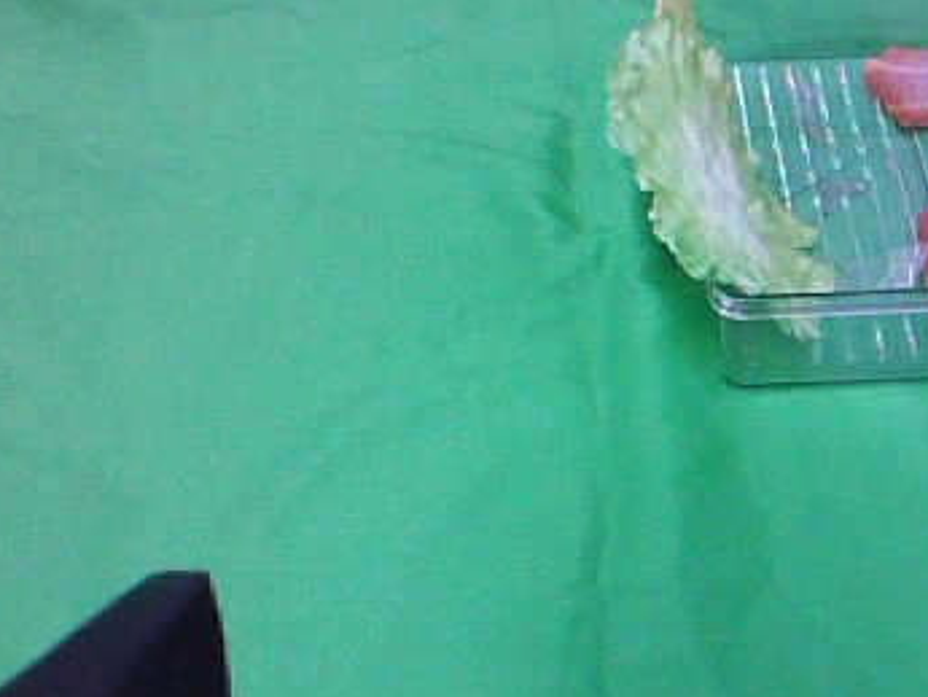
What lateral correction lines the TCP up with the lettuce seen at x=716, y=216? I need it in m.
I'd say 0.038 metres to the right.

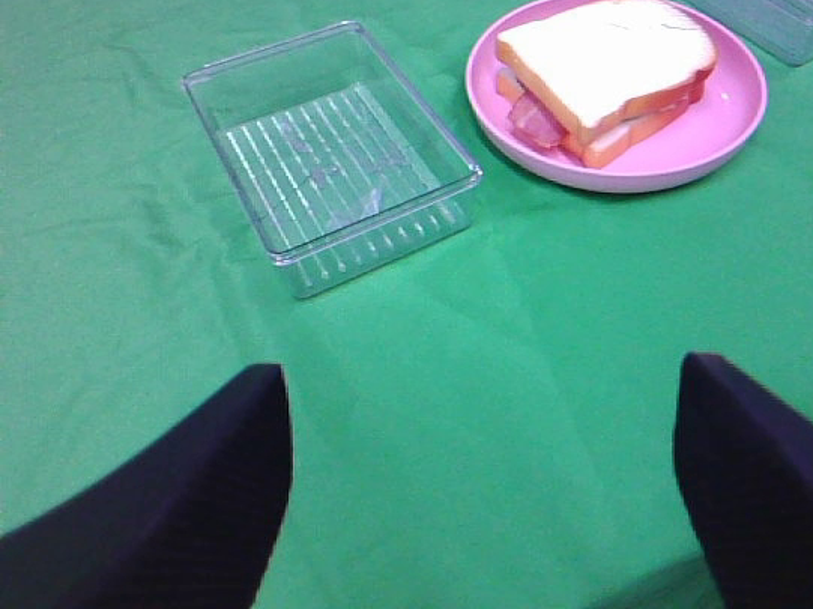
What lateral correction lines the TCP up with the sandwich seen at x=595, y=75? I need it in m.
I'd say 0.087 metres to the right.

